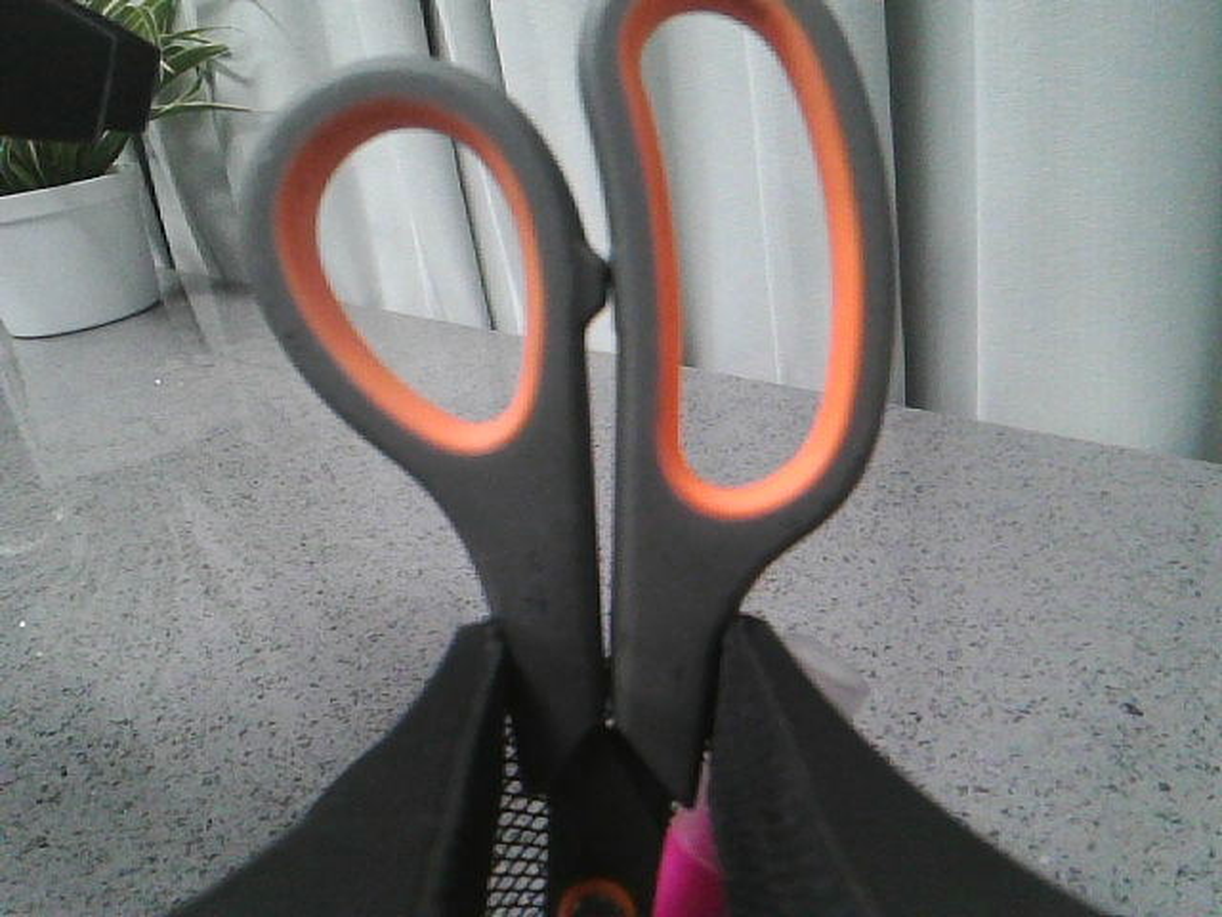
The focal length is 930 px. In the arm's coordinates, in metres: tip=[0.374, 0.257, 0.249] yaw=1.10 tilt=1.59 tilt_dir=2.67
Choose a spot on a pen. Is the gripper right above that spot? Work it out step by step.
Pen: at (692, 870)
Going straight down, the gripper lands at: (623, 692)
Offset right in the picture: about 0.004 m
Offset up in the picture: about 0.005 m (as if seen from straight overhead; perspective puts the point's pixel below the landing spot)
Picture right, in the arm's axes = (cos(yaw), sin(yaw)) = (cos(1.10), sin(1.10)) = (0.454, 0.891)
Picture up, in the arm's axes = (-sin(yaw), cos(yaw)) = (-0.891, 0.454)
Move = offset right * picture right + offset up * picture up = 0.004 * (0.454, 0.891) + 0.005 * (-0.891, 0.454) = (-0.003, 0.006) m
Goal = tip + move = (0.374, 0.257) + (-0.003, 0.006) = (0.371, 0.263) m
Length of the move = sqrt((-0.003)^2 + 0.006^2) = 0.007 m
Lined up (within 0.02 m)? 0.007 < 0.02, so yes
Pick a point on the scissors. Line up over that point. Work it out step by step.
Scissors: at (575, 537)
Going straight down, the gripper lands at: (623, 692)
Offset right in the picture: about -0.001 m
Offset up in the picture: about -0.009 m (as if seen from straight overhead; perspective puts the point's pixel above the landing spot)
Picture right, in the arm's axes = (cos(yaw), sin(yaw)) = (cos(1.10), sin(1.10)) = (0.454, 0.891)
Picture up, in the arm's axes = (-sin(yaw), cos(yaw)) = (-0.891, 0.454)
Move = offset right * picture right + offset up * picture up = -0.001 * (0.454, 0.891) + (-0.009) * (-0.891, 0.454) = (0.008, -0.005) m
Goal = tip + move = (0.374, 0.257) + (0.008, -0.005) = (0.382, 0.252) m
Length of the move = sqrt(0.008^2 + (-0.005)^2) = 0.009 m
Lined up before the move (within 0.02 m)? 0.009 < 0.02, so yes
